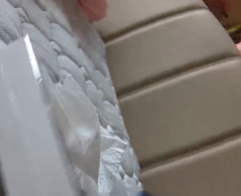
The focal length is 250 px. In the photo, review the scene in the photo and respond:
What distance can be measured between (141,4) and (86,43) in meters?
0.315

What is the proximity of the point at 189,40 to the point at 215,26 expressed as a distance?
0.093 m

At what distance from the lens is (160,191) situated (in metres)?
0.467

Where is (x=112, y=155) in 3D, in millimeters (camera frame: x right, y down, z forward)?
(-11, 84, 356)

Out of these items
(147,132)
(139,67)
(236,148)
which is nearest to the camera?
(236,148)

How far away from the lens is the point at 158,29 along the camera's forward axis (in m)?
0.643

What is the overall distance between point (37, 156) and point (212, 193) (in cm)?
42.6

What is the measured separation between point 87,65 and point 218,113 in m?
0.292

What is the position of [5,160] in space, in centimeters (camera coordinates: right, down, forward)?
(-5.4, 2.9, 10.6)

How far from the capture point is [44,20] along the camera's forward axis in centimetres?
31.9

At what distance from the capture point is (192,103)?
1.737 ft

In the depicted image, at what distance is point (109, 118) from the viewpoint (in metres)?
0.411

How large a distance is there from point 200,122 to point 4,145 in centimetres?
45.6

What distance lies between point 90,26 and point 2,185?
20.00 inches

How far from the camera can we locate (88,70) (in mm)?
408

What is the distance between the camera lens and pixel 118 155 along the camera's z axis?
15.18 inches

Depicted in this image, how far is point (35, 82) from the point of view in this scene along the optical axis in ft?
0.416

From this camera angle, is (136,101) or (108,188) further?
(136,101)

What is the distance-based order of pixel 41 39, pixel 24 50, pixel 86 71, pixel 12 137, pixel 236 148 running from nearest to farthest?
1. pixel 12 137
2. pixel 24 50
3. pixel 41 39
4. pixel 86 71
5. pixel 236 148

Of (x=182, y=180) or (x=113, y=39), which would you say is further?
(x=113, y=39)

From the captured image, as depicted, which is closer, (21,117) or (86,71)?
(21,117)

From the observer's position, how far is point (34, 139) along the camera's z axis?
0.111 meters

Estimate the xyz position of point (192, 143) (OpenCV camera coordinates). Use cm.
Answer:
(15.0, 8.9, 49.1)
